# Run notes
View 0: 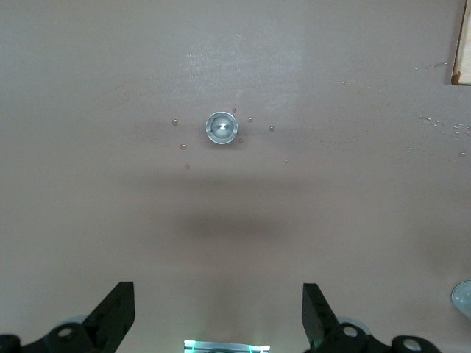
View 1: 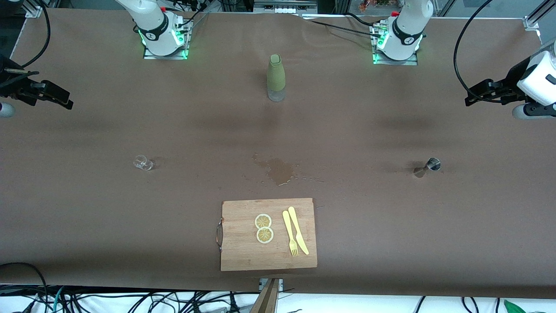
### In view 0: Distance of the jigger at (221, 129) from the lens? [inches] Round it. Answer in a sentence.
Seen from the camera, the jigger at (221, 129) lies at a depth of 17 inches.

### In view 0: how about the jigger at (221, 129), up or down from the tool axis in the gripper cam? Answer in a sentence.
To point right at the jigger at (221, 129), the image-frame shift for the gripper is up.

